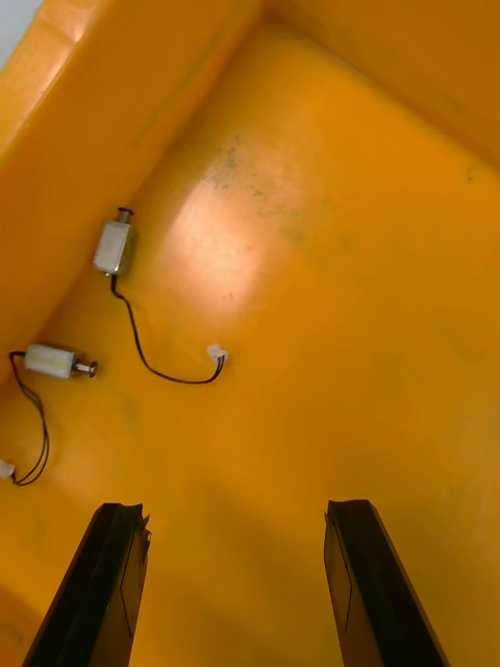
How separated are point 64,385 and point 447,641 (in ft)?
0.623

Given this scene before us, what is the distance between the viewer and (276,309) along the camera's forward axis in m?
0.169

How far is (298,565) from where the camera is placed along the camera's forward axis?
6.63 inches

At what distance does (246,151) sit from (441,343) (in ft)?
0.368

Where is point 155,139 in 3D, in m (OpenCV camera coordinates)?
(-0.034, -0.074, 0.164)

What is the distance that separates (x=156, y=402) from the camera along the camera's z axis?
17.4cm

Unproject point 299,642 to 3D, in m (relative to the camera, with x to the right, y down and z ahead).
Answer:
(0.025, 0.133, 0.168)

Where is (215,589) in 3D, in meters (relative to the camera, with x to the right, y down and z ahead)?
(-0.011, 0.112, 0.171)

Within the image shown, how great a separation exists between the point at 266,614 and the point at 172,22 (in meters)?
0.226

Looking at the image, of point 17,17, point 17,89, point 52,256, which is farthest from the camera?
point 17,17

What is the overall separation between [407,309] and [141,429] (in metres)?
0.122

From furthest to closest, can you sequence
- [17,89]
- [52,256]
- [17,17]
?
1. [17,17]
2. [52,256]
3. [17,89]

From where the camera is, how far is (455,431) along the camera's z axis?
0.534 feet

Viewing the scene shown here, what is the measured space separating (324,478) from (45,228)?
0.471 ft

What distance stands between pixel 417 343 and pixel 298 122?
103mm

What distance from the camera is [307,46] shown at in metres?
0.169

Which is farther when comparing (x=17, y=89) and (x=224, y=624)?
(x=224, y=624)

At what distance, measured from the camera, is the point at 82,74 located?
11.6 centimetres

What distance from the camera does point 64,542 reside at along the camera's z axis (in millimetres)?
178

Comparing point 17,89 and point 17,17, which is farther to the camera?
point 17,17

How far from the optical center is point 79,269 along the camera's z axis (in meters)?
0.176

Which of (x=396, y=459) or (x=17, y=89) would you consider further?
(x=396, y=459)

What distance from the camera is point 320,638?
16.7cm
